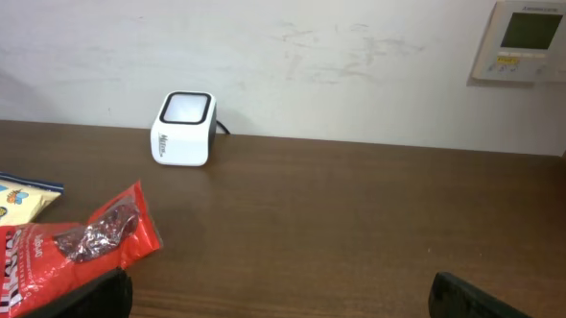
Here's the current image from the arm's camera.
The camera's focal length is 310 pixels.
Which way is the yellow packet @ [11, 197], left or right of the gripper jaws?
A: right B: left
B
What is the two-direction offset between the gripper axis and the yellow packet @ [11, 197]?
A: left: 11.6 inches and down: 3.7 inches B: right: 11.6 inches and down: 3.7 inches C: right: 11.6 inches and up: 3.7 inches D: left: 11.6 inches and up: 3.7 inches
A
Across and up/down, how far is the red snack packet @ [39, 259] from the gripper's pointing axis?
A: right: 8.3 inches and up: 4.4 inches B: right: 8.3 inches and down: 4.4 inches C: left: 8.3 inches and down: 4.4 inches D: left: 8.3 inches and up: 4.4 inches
C
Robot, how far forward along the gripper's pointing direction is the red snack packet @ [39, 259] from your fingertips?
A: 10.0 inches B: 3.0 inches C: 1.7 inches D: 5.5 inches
D
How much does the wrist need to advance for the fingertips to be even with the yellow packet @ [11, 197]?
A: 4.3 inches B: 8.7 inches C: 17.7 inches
B
